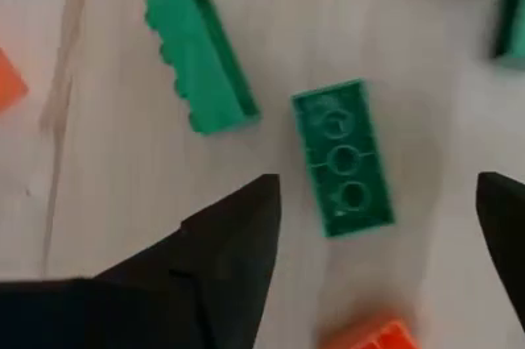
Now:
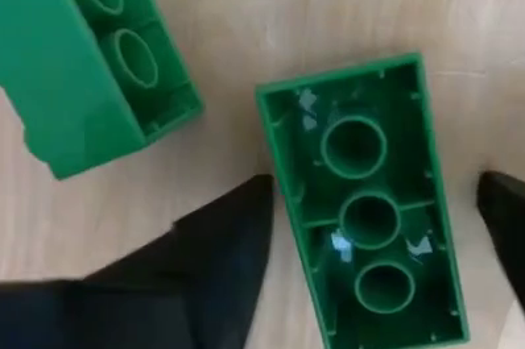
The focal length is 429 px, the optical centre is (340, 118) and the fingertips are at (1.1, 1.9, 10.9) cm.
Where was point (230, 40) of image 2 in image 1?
[278, 83]
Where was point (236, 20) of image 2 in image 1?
[281, 74]
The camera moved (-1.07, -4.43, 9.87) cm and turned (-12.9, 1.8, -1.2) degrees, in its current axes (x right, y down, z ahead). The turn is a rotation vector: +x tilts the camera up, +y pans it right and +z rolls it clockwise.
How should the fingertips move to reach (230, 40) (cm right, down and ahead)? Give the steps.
Match in image 1: (278, 83)
Lens distortion: small
With the camera's turn undone = (278, 83) rotated by (12.9, -1.8, 1.2) degrees = (263, -20)
Disparity in y = -20 - 40 = -60 px
Pixels from centre = -20 - 118 = -138 px
Depth = (focal length × move down - pixels from centre × move ahead) / disparity = (429 × (-4.43) - (-138) × 9.87) / (-60) = (-1900.47 - (-1362.06)) / (-60) = -538.41 / (-60) = 9.0 cm
Right of the camera = (x - centre x) × depth / focal length = (230 - 340) × 9.0 / 429 = -2.3 cm
Down from the camera = (y - centre y) × depth / focal length = (40 - 118) × 9.0 / 429 = -1.6 cm
Offset = (right, down, depth) - fingertips = (-2.3, -1.6, 9.0) - (1.1, 1.9, 10.9) = (-3.4, -3.5, -1.9) cm
Between the fingers? no
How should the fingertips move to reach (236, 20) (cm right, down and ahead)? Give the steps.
Match in image 1: (281, 74)
Lens distortion: small
With the camera's turn undone = (281, 74) rotated by (12.9, -1.8, 1.2) degrees = (266, -30)
Disparity in y = -30 - 20 = -50 px
Pixels from centre = -30 - 118 = -148 px
Depth = (focal length × move down - pixels from centre × move ahead) / disparity = (429 × (-4.43) - (-148) × 9.87) / (-50) = (-1900.47 - (-1460.76)) / (-50) = -439.71 / (-50) = 8.8 cm
Right of the camera = (x - centre x) × depth / focal length = (236 - 340) × 8.8 / 429 = -2.1 cm
Down from the camera = (y - centre y) × depth / focal length = (20 - 118) × 8.8 / 429 = -2.0 cm
Offset = (right, down, depth) - fingertips = (-2.1, -2.0, 8.8) - (1.1, 1.9, 10.9) = (-3.2, -3.9, -2.1) cm
Between the fingers? no
